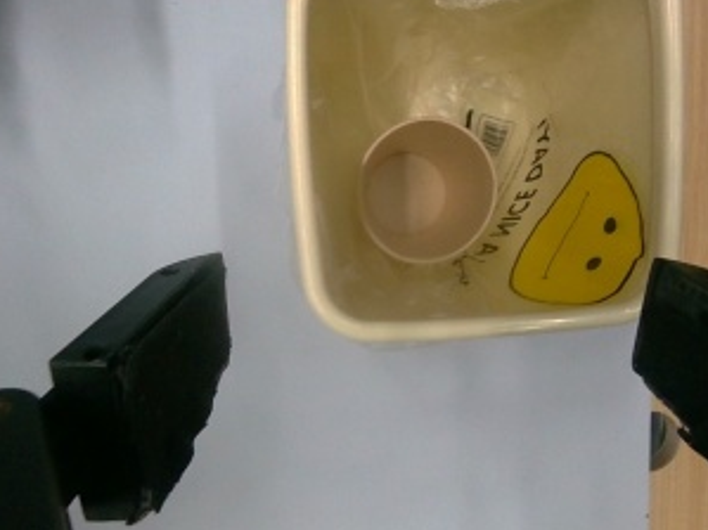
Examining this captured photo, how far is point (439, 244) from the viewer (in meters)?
0.294

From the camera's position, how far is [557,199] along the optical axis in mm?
279

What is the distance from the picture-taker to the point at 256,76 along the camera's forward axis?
336mm

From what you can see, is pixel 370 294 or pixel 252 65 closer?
pixel 370 294

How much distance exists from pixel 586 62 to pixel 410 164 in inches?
4.70

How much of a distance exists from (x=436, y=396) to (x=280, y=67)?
0.813 ft

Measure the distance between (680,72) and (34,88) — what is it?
14.19 inches

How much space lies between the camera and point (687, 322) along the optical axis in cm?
7.8

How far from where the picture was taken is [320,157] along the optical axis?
213mm

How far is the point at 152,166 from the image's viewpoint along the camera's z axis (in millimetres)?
341

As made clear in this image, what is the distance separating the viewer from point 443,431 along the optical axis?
1.205 feet

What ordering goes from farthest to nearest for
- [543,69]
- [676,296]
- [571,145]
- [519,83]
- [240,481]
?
[240,481], [519,83], [543,69], [571,145], [676,296]

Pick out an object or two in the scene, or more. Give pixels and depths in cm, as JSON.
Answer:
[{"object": "paper cup", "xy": [425, 192], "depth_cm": 33.6}, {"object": "cream bin", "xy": [330, 306], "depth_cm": 20.4}]

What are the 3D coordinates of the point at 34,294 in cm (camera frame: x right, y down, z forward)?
(-21.0, 1.9, 34.8)

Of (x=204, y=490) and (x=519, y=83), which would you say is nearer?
(x=519, y=83)

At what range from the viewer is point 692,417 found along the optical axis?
0.079 m

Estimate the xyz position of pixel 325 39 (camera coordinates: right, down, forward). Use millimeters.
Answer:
(-11, -94, 213)

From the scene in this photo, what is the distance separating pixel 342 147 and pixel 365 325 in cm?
8.6
